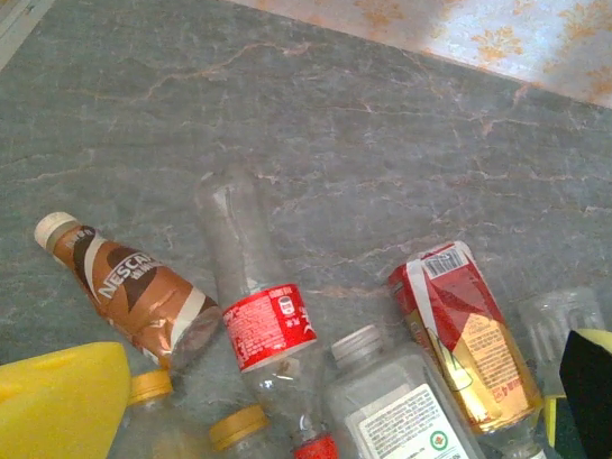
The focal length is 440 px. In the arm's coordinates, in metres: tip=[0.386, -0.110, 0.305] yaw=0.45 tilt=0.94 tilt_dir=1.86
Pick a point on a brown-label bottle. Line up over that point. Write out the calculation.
Brown-label bottle: pixel (162, 313)
Going straight down, the gripper lands at: (278, 396)
Error right in the picture ≈ -0.084 m
Error up in the picture ≈ 0.053 m
Picture right, in the arm's axes = (cos(yaw), sin(yaw)) = (cos(0.45), sin(0.45)) = (0.900, 0.435)
Picture up, in the arm's axes = (-sin(yaw), cos(yaw)) = (-0.435, 0.900)
Move = error right × picture right + error up × picture up = -0.084 × (0.900, 0.435) + 0.053 × (-0.435, 0.900) = (-0.099, 0.011) m
Goal = tip + move = (0.386, -0.110) + (-0.099, 0.011) = (0.287, -0.099) m
Distance to move = √((-0.099)² + 0.011²) = 0.100 m
Lined up before moving (within 0.02 m)? 0.100 ≥ 0.02, so no
